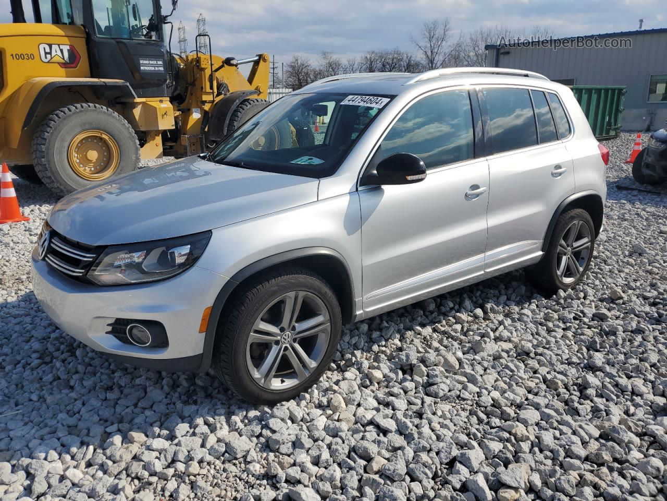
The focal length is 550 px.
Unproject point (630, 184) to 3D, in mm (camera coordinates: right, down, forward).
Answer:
(5520, -1226, 10273)

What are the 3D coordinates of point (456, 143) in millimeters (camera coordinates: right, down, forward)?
(838, -732, 3773)

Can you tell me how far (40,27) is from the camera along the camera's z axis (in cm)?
774

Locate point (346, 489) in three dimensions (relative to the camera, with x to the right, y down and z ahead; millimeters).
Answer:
(61, 1098, 2539)

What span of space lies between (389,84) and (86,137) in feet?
18.7

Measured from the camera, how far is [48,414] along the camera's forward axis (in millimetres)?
3059

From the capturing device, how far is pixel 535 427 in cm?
296

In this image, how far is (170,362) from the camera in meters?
2.78

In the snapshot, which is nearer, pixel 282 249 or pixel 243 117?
pixel 282 249

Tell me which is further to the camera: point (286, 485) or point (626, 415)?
point (626, 415)

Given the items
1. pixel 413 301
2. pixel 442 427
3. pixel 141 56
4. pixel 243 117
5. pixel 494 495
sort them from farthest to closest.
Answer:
pixel 243 117 > pixel 141 56 > pixel 413 301 > pixel 442 427 > pixel 494 495

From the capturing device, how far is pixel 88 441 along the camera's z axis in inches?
111

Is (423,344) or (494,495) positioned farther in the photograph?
(423,344)

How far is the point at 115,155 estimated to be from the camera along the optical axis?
26.7ft

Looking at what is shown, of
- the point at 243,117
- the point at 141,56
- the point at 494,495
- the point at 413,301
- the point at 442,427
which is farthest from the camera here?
the point at 243,117

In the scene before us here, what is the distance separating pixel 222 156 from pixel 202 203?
1192mm

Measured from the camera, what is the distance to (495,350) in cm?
379

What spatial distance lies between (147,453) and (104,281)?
0.88 metres

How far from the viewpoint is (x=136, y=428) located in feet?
9.68

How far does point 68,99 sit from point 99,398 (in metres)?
6.30

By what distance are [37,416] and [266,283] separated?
150 centimetres

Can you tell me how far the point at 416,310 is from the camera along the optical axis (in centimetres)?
432

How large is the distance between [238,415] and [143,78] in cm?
699
